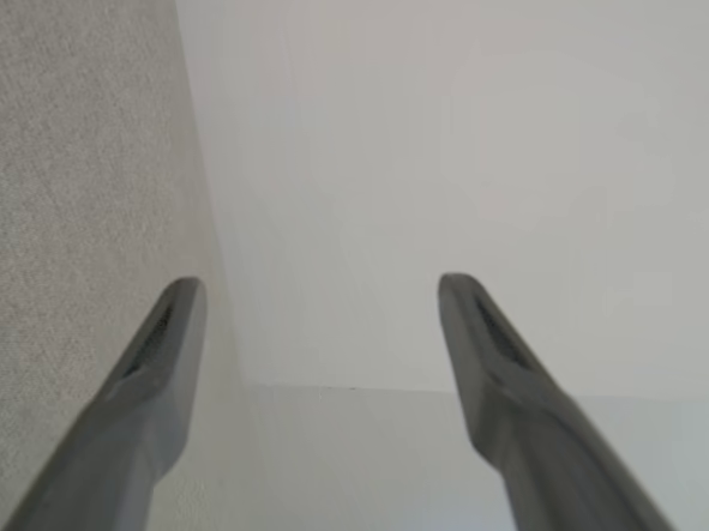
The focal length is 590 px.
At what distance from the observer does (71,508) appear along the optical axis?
66mm

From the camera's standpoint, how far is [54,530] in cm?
6.4

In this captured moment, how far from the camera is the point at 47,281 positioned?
0.210m

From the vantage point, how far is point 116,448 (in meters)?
0.075

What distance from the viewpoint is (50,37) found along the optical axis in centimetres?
20.4

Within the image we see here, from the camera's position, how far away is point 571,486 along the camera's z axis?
7.0 centimetres

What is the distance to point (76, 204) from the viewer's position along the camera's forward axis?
22.6cm

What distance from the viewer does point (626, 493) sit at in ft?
0.222
